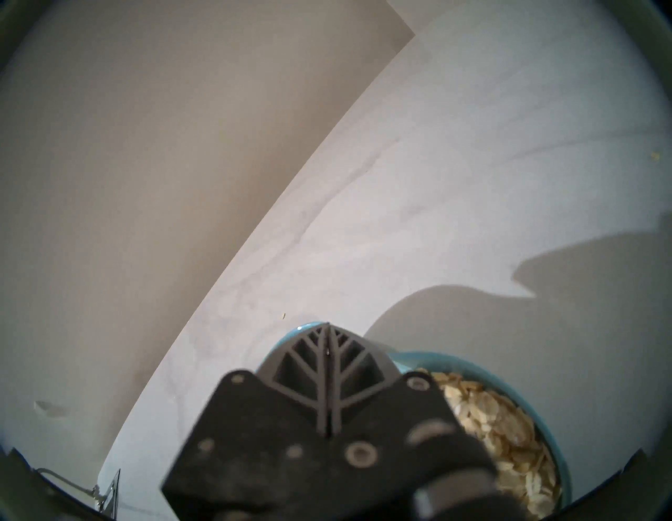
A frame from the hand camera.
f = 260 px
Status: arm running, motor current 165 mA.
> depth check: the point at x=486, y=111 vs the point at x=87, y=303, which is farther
That's the point at x=87, y=303.
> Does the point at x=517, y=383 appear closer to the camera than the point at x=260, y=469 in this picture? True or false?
false
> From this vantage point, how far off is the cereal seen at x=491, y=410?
Looks like 2.9 inches.
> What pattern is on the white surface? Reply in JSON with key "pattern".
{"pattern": "faint grey marble veining"}
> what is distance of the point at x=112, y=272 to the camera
I'd estimate 29.1 inches.
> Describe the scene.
A dark gripper with grey ribbed fingers hovers over a white marbled surface beside a plain wall. Below it is a blue bowl holding pale flakes, and a shadow falls across the surface to the right.
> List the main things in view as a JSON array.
["robot gripper", "blue bowl", "pale flakes", "white marbled surface", "plain wall"]
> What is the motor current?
The motor current is 165 mA.
